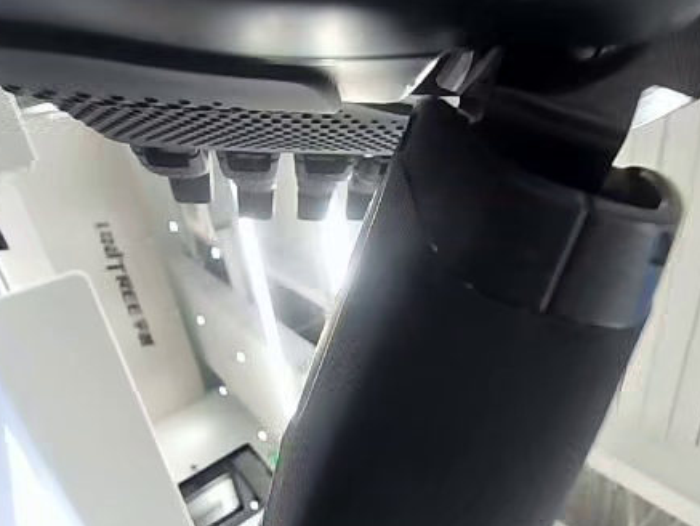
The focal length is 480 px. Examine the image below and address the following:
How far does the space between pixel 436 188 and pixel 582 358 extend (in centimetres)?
2.2

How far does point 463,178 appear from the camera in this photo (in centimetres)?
4.7

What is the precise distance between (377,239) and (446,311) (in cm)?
1.1

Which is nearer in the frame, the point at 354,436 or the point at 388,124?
the point at 354,436

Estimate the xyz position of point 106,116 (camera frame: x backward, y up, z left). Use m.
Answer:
(-0.075, 0.023, 0.038)

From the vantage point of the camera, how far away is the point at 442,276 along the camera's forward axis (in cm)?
4.7

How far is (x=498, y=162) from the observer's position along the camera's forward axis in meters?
0.046

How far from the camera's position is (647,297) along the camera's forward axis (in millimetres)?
47

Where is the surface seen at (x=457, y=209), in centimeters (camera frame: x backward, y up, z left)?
(-4.7, 0.5, -1.0)

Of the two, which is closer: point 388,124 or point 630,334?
point 630,334

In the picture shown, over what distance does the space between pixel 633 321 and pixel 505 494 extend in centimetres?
2.3

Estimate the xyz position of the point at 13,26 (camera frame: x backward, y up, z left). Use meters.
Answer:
(-0.044, 0.022, 0.031)

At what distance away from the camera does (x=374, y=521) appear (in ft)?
0.175

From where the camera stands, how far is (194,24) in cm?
4.6

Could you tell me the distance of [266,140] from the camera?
0.099 m

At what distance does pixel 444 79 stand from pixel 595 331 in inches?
1.22

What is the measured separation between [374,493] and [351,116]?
0.059 meters

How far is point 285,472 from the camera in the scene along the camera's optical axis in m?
0.059

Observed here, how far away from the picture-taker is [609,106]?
47mm
